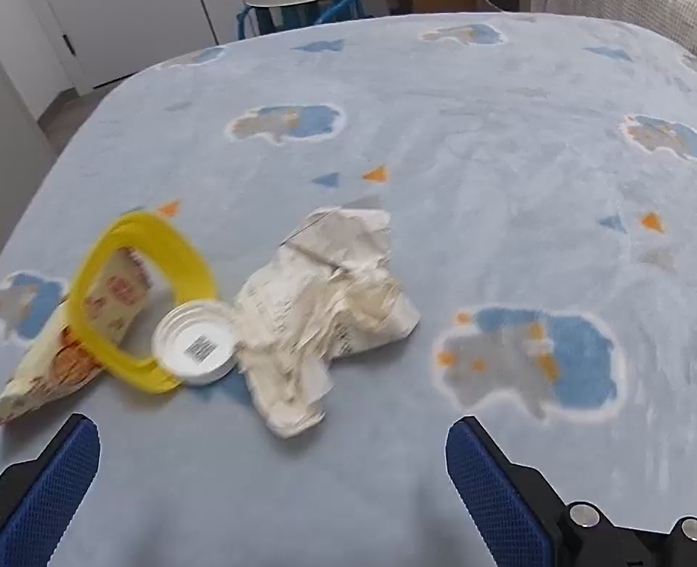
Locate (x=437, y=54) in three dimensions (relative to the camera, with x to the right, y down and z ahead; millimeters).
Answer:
(87, -206, 364)

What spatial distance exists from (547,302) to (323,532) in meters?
0.14

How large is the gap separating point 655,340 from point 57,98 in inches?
84.60

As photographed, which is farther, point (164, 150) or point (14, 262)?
point (164, 150)

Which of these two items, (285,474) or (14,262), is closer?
(285,474)

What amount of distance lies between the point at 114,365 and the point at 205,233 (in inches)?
4.13

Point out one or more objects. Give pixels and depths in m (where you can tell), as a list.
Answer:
- light blue blanket (419, 114): 0.301 m
- yellow lid (157, 282)
- crumpled white paper (328, 311): 0.167 m
- white round cap (195, 351): 0.196 m
- snack wrapper (48, 377): 0.165 m

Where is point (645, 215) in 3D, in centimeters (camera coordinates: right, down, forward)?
(17.8, -4.0, 22.1)

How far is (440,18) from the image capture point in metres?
0.42

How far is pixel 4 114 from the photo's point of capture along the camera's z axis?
68.6cm

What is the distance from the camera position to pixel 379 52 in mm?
377

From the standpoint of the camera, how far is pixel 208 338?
198mm

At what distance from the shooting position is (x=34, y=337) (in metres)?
0.22

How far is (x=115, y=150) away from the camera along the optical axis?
1.106ft

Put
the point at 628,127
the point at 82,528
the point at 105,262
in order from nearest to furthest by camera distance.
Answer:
the point at 82,528
the point at 105,262
the point at 628,127

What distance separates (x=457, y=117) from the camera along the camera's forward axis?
0.965 ft

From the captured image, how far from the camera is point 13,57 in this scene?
122.6 cm

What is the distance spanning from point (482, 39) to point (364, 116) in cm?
18.5
